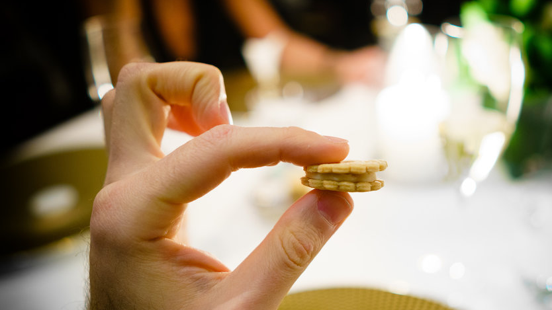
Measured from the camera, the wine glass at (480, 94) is 35 centimeters away.
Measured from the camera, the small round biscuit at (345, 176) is 20 centimeters away.
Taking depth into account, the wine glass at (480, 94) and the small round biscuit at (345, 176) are 20 centimeters apart.
